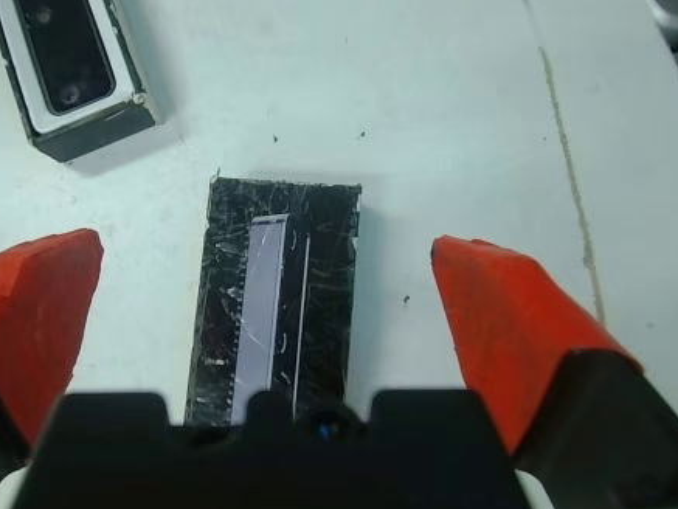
distance between the spot at (103,193) and the spot at (430,152) (cm) = 13.8
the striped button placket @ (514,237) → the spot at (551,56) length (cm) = Striped button placket not found
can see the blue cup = No
pixel of the box = (135,101)
